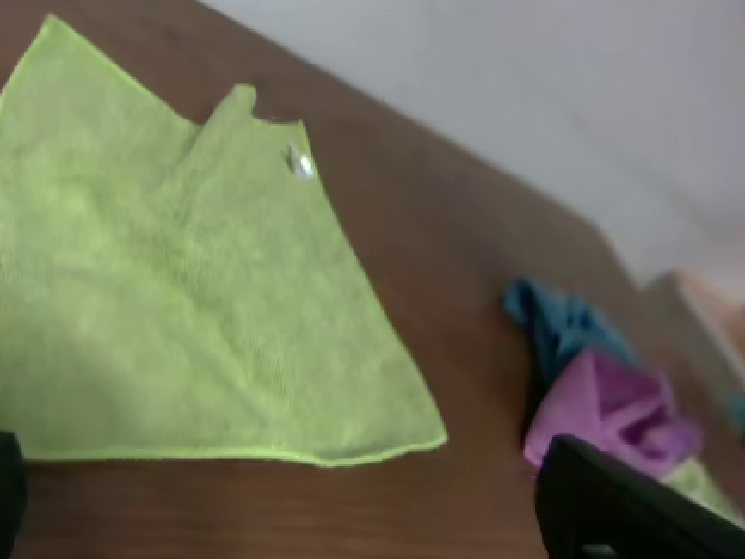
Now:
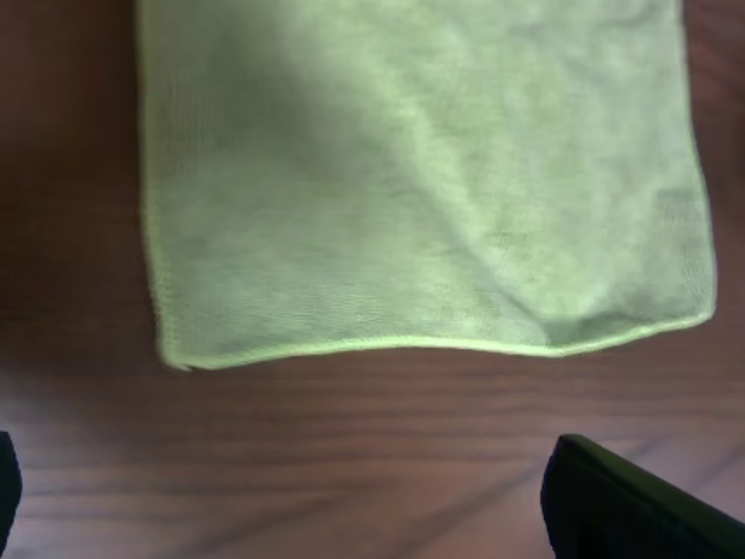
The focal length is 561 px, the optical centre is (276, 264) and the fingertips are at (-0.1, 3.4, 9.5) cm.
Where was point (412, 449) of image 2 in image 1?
[224, 558]
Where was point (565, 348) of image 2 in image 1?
[332, 460]
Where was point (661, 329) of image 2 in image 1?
[409, 449]
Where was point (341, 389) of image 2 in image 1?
[147, 497]
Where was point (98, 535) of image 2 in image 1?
out of view
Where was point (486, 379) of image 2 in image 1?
[282, 501]
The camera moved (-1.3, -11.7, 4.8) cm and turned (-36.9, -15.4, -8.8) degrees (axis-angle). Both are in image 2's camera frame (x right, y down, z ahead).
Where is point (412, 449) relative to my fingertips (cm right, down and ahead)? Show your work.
Match in image 1: (224, 558)
Lens distortion: small
Without the rotation = (224, 558) rotated by (36.9, 15.4, 8.8) degrees = (365, 174)
Parallax in y = 174 - 449 = -275 px
Pixels from centre = 174 - 264 = -90 px
Depth = (focal length * move down - pixels from centre * move ahead) / parallax = (561 * (-11.7) - (-90) * 4.8) / (-275) = (-6563.7 - (-432)) / (-275) = -6131.7 / (-275) = 22.3 cm
Right of the camera = (x - centre x) * depth / focal length = (412 - 276) * 22.3 / 561 = 5.4 cm
Down from the camera = (y - centre y) * depth / focal length = (449 - 264) * 22.3 / 561 = 7.4 cm
From the fingertips = (right, down, depth) - fingertips = (5.4, 7.4, 22.3) - (-0.1, 3.4, 9.5) = (5.5, 4.0, 12.8) cm
Would closing now pinch that exact spot? no
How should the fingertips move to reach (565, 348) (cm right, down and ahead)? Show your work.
Match in image 1: (332, 460)
Lens distortion: small
Without the rotation = (332, 460) rotated by (36.9, 15.4, 8.8) degrees = (492, 105)
Parallax in y = 105 - 348 = -243 px
Pixels from centre = 105 - 264 = -159 px
Depth = (focal length * move down - pixels from centre * move ahead) / parallax = (561 * (-11.7) - (-159) * 4.8) / (-243) = (-6563.7 - (-763.2)) / (-243) = -5800.5 / (-243) = 23.9 cm
Right of the camera = (x - centre x) * depth / focal length = (565 - 276) * 23.9 / 561 = 12.3 cm
Down from the camera = (y - centre y) * depth / focal length = (348 - 264) * 23.9 / 561 = 3.6 cm
From the fingertips = (right, down, depth) - fingertips = (12.3, 3.6, 23.9) - (-0.1, 3.4, 9.5) = (12.4, 0.2, 14.4) cm
Would closing now pinch that exact spot? no
